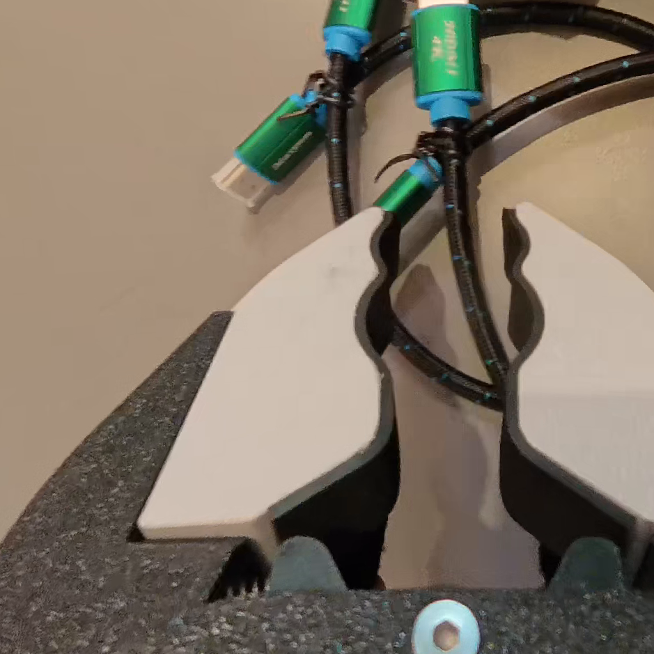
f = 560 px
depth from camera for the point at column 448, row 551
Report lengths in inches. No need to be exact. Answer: Approx. 7 inches
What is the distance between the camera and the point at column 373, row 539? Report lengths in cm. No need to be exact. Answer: Approx. 18 centimetres
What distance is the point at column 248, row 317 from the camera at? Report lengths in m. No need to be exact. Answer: Approx. 0.10 metres
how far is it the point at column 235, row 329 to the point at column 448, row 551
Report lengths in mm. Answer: Approx. 114 millimetres
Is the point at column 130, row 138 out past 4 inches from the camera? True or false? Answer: True
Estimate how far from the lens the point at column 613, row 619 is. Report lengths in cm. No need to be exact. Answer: Approx. 5 centimetres
